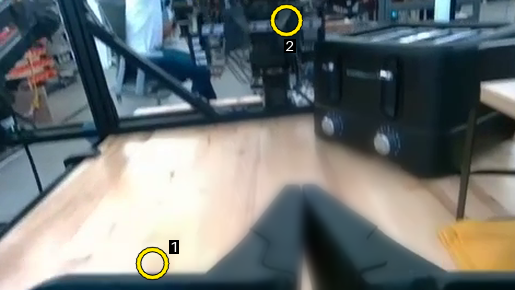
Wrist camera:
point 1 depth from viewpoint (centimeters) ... 35
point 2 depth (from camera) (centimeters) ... 49
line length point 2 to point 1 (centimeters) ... 35
